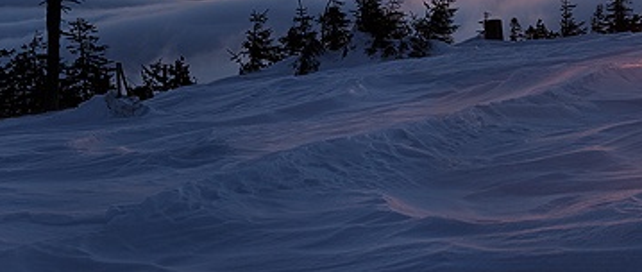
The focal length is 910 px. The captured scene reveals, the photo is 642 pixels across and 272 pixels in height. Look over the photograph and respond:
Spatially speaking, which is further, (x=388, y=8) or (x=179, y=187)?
(x=388, y=8)

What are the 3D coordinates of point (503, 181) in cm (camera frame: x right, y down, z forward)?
(106, 27, 526)

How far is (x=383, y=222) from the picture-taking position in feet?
14.9

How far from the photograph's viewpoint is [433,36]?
17091 millimetres

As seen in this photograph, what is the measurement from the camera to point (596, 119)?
6.67 metres

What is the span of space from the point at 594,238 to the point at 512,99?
154 inches

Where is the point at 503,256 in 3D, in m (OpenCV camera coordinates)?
(0.74, 0.49, 3.69)

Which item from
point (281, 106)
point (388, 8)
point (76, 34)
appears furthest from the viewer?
point (76, 34)

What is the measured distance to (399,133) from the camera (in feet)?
21.5

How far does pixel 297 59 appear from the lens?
47.3 feet

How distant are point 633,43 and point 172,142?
19.8 feet

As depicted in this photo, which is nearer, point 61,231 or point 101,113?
point 61,231

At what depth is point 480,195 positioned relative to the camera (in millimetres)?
5075

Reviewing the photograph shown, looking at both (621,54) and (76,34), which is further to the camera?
(76,34)

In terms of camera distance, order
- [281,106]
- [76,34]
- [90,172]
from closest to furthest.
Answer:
[90,172], [281,106], [76,34]

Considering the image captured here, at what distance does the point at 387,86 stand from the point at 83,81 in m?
29.7

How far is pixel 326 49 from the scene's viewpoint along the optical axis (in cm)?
1523

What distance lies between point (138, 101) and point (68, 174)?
3.30 m

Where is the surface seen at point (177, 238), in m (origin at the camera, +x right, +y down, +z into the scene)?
(-0.71, 0.51, 4.68)

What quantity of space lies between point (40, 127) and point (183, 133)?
6.84ft

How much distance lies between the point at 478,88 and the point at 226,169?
3791mm

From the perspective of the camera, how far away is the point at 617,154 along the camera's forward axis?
5.41m

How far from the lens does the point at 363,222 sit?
15.1ft
